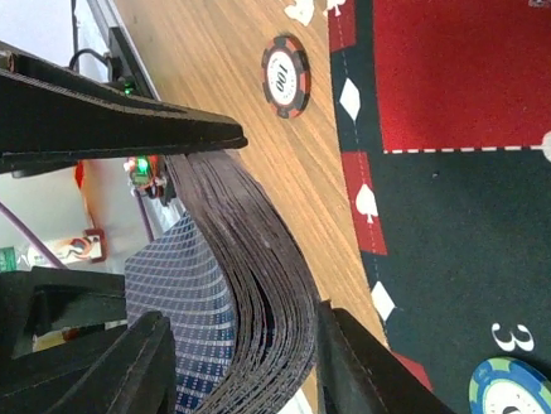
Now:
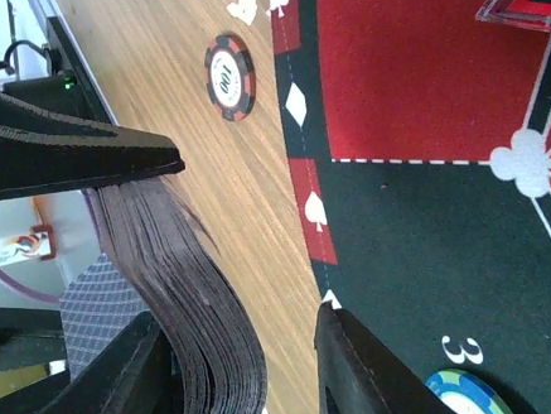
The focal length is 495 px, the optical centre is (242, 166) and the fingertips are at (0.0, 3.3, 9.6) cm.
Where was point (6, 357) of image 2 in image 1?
[75, 314]
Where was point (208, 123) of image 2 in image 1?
[263, 121]
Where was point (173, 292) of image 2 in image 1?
[235, 231]
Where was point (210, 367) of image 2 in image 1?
[269, 307]
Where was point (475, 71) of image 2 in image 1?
[529, 58]
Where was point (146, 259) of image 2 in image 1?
[211, 201]
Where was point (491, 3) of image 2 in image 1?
out of view
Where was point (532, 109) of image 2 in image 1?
out of view
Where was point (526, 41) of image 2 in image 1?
out of view
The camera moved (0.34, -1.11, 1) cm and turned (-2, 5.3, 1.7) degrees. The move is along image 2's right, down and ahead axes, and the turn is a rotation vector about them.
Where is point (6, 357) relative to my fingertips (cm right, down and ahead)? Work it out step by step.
Same point in image 1: (75, 314)
Lens distortion: small
With the camera's turn undone = (75, 314) rotated by (2, -5.3, -1.7) degrees = (29, 306)
Parallax in y = 306 - 357 = -51 px
Pixels from centre = 306 - 166 = 140 px
Depth = (focal length × move down - pixels from centre × move ahead) / parallax = (495 × (-1.11) - 140 × 1) / (-51) = (-549.45 - 140) / (-51) = -689.45 / (-51) = 13.5 cm
Right of the camera = (x - centre x) × depth / focal length = (6 - 242) × 13.5 / 495 = -6.4 cm
Down from the camera = (y - centre y) × depth / focal length = (357 - 166) × 13.5 / 495 = 5.2 cm
From the fingertips = (right, down, depth) - fingertips = (-6.4, 5.2, 13.5) - (0.0, 3.3, 9.6) = (-6.4, 1.9, 3.9) cm
Would the fingertips close on that exact spot? no
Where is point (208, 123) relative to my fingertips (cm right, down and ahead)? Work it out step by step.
Same point in image 1: (263, 121)
Lens distortion: small
With the camera's turn undone = (263, 121) rotated by (2, -5.3, -1.7) degrees = (216, 104)
Parallax in y = 104 - 123 = -19 px
Pixels from centre = 104 - 166 = -62 px
Depth = (focal length × move down - pixels from centre × move ahead) / parallax = (495 × (-1.11) - (-62) × 1) / (-19) = (-549.45 - (-62)) / (-19) = -487.45 / (-19) = 25.7 cm
Right of the camera = (x - centre x) × depth / focal length = (208 - 242) × 25.7 / 495 = -1.8 cm
Down from the camera = (y - centre y) × depth / focal length = (123 - 166) × 25.7 / 495 = -2.2 cm
From the fingertips = (right, down, depth) - fingertips = (-1.8, -2.2, 25.7) - (0.0, 3.3, 9.6) = (-1.8, -5.5, 16.1) cm
Would the fingertips close on that exact spot? no
